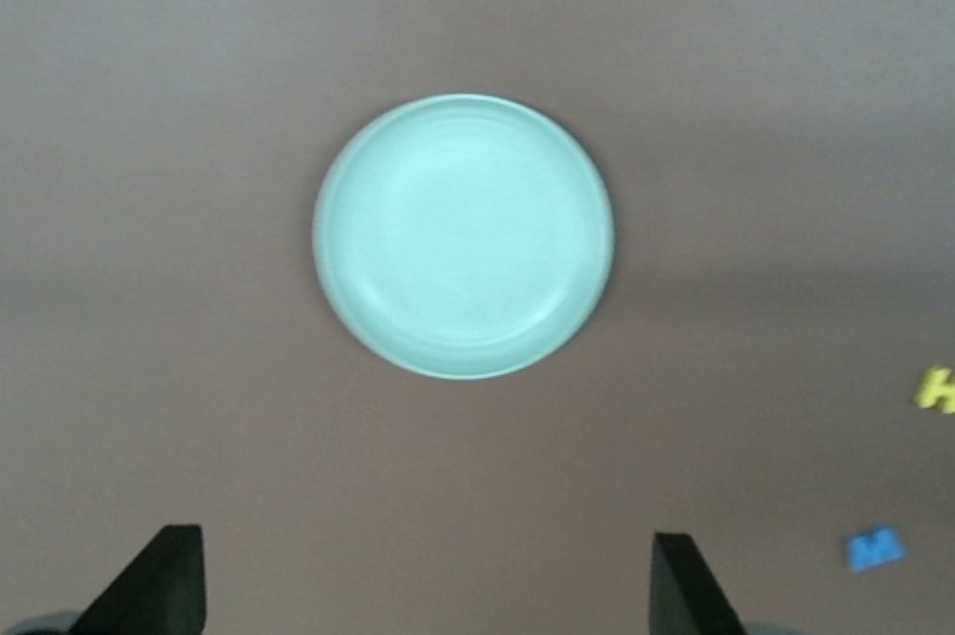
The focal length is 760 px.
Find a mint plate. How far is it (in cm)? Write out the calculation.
Pixel: (461, 234)
Endpoints: (312, 237), (614, 237)
Size in the image = 614 - 312 = 302 px
Real size ~ 20.5 cm
Depth = focal length * real size / size in the image = 760 * 20.5 / 302 = 51.6 cm
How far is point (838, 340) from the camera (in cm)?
56.9
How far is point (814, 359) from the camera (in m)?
0.57
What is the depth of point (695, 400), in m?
0.58
